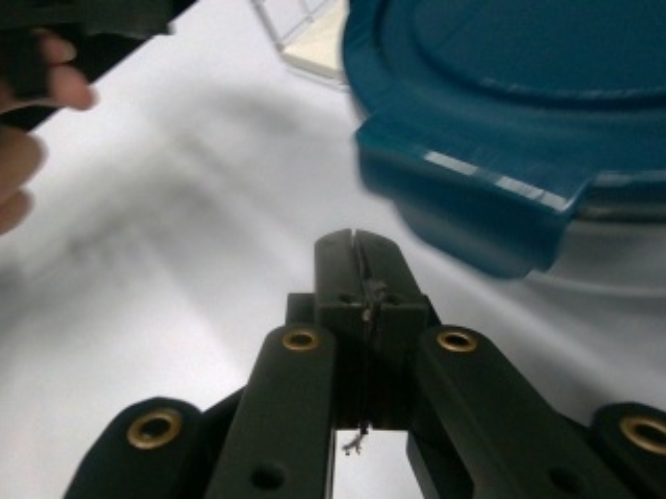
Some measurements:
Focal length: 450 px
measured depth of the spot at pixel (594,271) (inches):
6.0
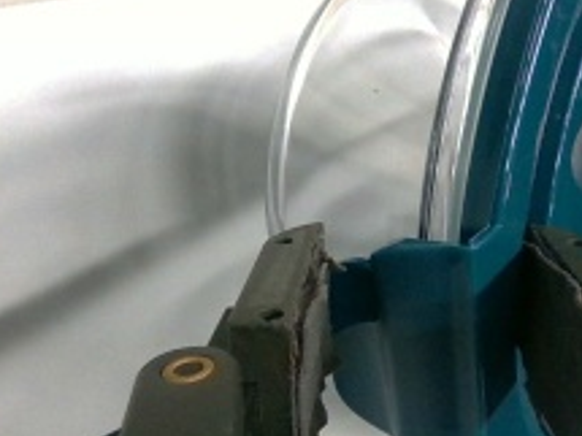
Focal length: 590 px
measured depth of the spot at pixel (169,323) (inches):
6.7
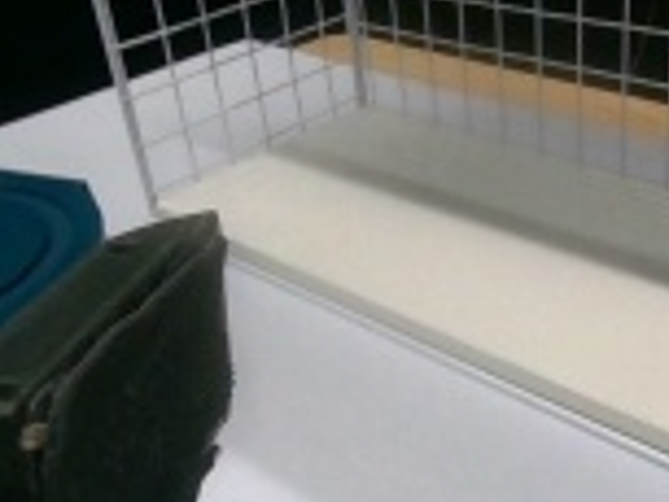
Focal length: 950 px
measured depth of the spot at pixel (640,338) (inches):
14.0
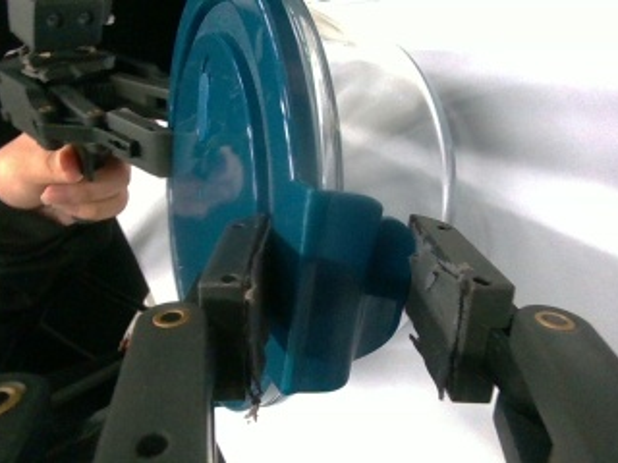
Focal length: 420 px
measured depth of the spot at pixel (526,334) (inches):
2.6
